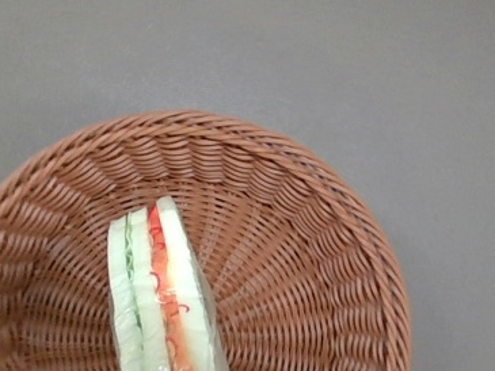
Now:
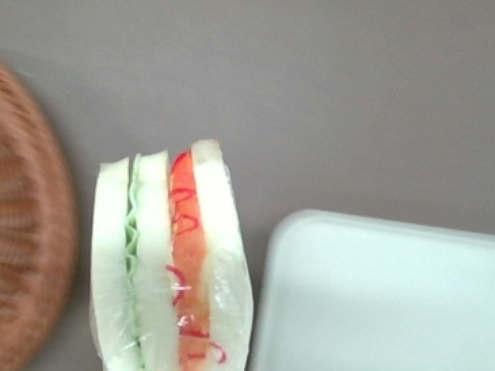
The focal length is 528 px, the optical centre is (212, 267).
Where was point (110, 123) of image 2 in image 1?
[423, 292]
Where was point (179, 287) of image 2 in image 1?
out of view
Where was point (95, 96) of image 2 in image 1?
[417, 261]
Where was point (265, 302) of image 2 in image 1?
out of view
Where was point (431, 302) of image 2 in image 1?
out of view
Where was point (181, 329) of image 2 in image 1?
out of view
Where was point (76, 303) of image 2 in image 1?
out of view
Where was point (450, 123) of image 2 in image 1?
out of view
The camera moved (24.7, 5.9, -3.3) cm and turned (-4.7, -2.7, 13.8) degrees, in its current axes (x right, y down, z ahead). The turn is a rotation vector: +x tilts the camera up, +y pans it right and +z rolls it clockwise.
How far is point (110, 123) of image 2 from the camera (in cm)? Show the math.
Match in image 1: (423, 292)
Lens distortion: small
Without the rotation = (423, 292) rotated by (4.7, 2.7, -13.8) degrees = (448, 194)
Parallax in x = 448 - 110 = 338 px
Pixels from centre = 448 - 212 = 236 px
Depth = (focal length * move right - pixels from centre * move ahead) / parallax = (528 * 24.7 - 236 * (-3.3)) / 338 = (13041.6 - (-778.8)) / 338 = 13820.4 / 338 = 40.9 cm
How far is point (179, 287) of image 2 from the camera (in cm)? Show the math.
Match in image 1: out of view, so can't triangulate
Depth ~ 15.6 cm
